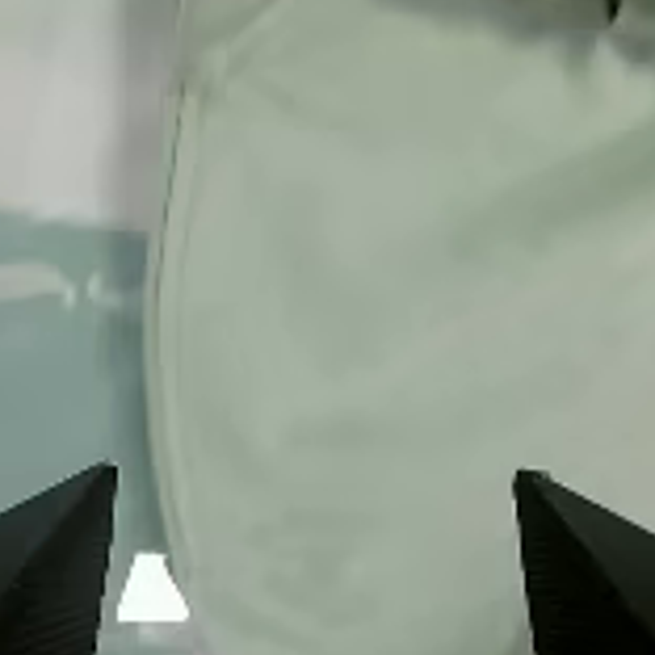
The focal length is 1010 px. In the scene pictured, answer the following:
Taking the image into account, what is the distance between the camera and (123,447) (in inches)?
11.00

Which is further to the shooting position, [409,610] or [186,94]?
[409,610]

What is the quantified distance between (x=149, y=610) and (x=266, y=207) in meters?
0.126

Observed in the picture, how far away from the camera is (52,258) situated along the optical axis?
0.254m

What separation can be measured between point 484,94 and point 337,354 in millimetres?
88

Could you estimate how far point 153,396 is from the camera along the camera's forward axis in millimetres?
279

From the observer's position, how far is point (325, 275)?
11.49 inches

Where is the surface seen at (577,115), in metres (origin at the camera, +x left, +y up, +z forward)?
(-0.078, 0.066, 0.315)

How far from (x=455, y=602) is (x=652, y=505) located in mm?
92

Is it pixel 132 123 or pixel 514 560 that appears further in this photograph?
pixel 514 560

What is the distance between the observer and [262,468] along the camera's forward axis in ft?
0.994

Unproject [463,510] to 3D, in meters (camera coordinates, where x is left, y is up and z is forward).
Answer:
(-0.047, -0.063, 0.347)

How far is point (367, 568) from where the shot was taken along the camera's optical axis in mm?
335

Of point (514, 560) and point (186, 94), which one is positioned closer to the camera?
point (186, 94)

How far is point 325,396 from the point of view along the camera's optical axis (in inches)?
12.02

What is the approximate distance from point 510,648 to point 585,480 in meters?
0.072

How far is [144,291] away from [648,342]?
189 mm

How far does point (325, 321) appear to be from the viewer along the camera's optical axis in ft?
0.974

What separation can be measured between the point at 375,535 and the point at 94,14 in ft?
0.604

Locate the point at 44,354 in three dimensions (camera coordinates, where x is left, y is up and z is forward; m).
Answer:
(0.073, -0.007, 0.260)

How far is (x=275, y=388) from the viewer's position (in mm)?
296
